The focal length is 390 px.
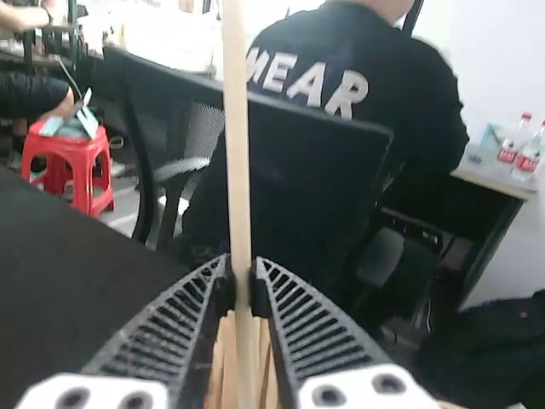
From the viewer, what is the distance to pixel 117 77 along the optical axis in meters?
0.569

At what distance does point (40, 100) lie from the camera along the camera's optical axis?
161.0 centimetres

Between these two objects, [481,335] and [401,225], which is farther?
[401,225]

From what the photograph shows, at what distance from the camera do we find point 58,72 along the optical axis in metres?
1.813

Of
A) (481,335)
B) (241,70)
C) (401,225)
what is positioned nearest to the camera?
(241,70)

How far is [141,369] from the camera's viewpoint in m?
0.082

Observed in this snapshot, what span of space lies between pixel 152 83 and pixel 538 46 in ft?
4.354

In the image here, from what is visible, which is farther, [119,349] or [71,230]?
[71,230]

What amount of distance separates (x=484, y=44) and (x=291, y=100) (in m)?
1.143

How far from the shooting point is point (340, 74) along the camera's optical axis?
57.3 cm

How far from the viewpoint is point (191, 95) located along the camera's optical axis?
0.522 metres

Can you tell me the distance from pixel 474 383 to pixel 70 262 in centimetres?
112.4

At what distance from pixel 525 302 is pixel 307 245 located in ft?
2.994

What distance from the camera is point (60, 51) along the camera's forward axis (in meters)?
1.853

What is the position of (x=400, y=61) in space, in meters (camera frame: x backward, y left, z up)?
(-0.562, -0.193, 0.199)

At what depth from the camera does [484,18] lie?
1.360 m

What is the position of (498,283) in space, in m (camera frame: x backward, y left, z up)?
(-1.440, -0.857, -0.312)
